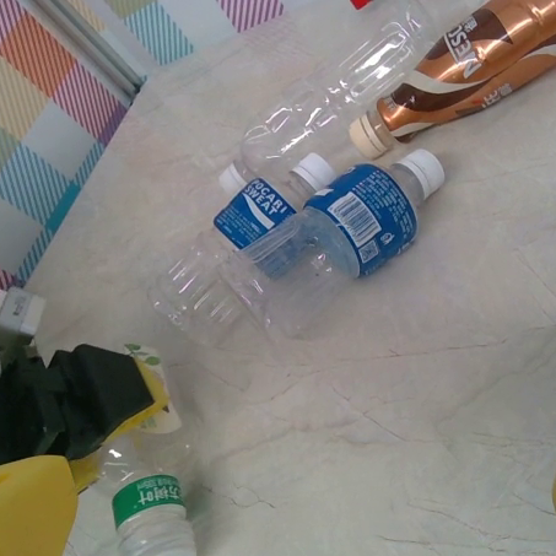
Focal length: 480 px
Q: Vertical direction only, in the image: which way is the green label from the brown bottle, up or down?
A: Down
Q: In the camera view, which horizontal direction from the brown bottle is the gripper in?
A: Left
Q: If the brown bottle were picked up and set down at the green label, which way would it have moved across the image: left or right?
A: Left
